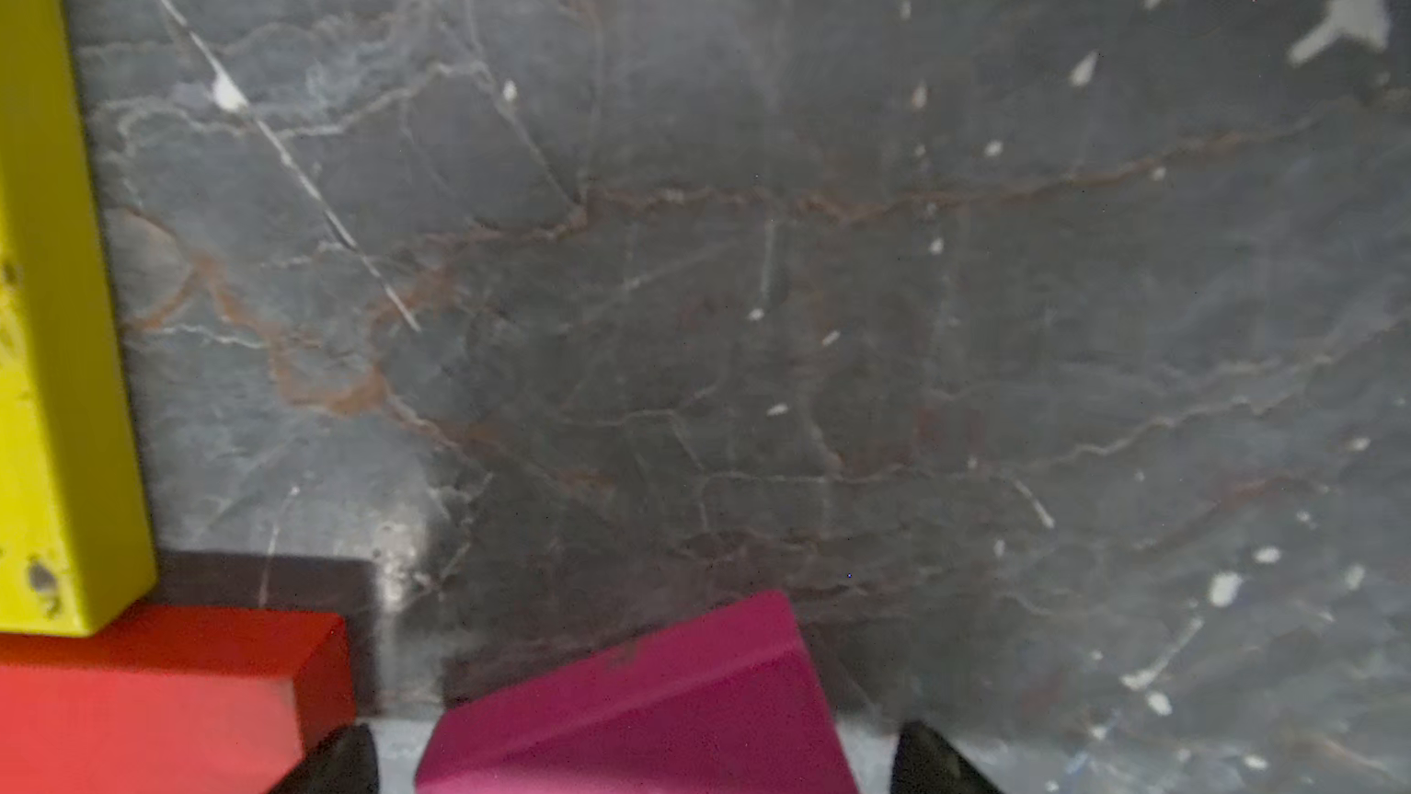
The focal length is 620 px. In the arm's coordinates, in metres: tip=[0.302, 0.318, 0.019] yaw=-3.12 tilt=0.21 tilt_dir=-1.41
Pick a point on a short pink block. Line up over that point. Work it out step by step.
Short pink block: pixel (636, 763)
Spot straight below the gripper: (652, 755)
Error right in the image ≈ -0.002 m
Error up in the image ≈ 0.006 m
Image right, in the arm's axes = (cos(yaw), sin(yaw)) = (cos(-3.12), sin(-3.12)) = (-1.000, -0.022)
Image up, in the arm's axes = (-sin(yaw), cos(yaw)) = (0.022, -1.000)
Move = error right · image right + error up · image up = -0.002 · (-1.000, -0.022) + 0.006 · (0.022, -1.000) = (0.002, -0.006) m
Target = tip + move = (0.302, 0.318) + (0.002, -0.006) = (0.304, 0.312) m
Distance to move = √(0.002² + (-0.006)²) = 0.006 m
Already lined up (within 0.02 m)? 0.006 < 0.02, so yes
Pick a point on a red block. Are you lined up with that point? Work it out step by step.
Red block: pixel (133, 732)
Spot straight below the gripper: (652, 755)
Error right in the image ≈ -0.072 m
Error up in the image ≈ 0.010 m
Image right, in the arm's axes = (cos(yaw), sin(yaw)) = (cos(-3.12), sin(-3.12)) = (-1.000, -0.022)
Image up, in the arm's axes = (-sin(yaw), cos(yaw)) = (0.022, -1.000)
Move = error right · image right + error up · image up = -0.072 · (-1.000, -0.022) + 0.010 · (0.022, -1.000) = (0.072, -0.008) m
Target = tip + move = (0.302, 0.318) + (0.072, -0.008) = (0.374, 0.310) m
Distance to move = √(0.072² + (-0.008)²) = 0.072 m
Lined up (within 0.02 m)? 0.072 ≥ 0.02, so no
